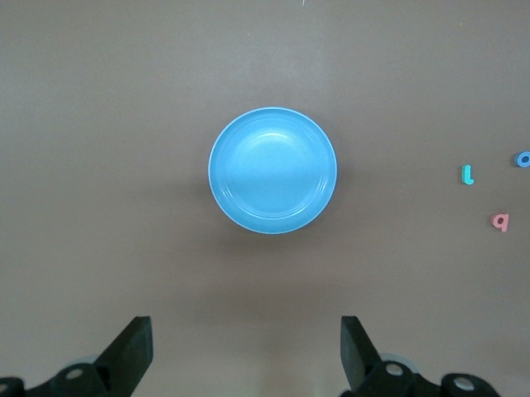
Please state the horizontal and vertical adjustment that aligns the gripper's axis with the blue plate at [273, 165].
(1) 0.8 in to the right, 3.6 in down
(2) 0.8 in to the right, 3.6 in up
2
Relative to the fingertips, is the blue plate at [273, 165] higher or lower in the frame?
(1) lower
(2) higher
2
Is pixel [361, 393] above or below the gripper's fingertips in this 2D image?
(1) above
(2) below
2
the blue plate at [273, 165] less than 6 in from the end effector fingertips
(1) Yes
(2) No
2
